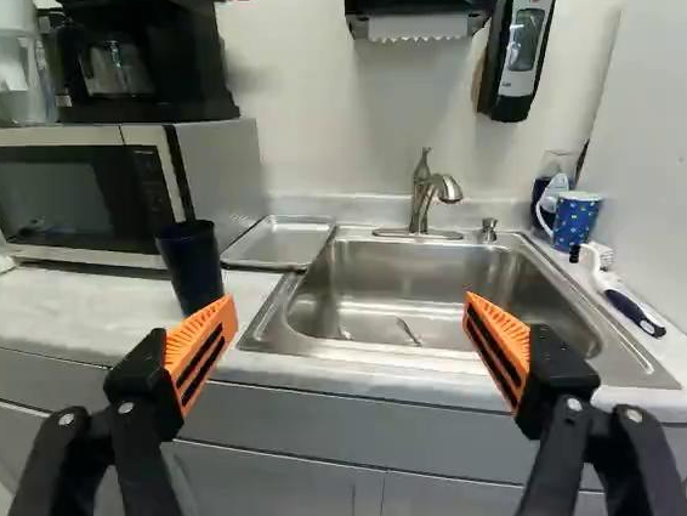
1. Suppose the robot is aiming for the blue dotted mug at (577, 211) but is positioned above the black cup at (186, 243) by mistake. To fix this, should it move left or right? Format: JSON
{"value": "right"}
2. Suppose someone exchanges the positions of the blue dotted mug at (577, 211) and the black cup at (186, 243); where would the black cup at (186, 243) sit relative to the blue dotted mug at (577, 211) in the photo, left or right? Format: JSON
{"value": "right"}
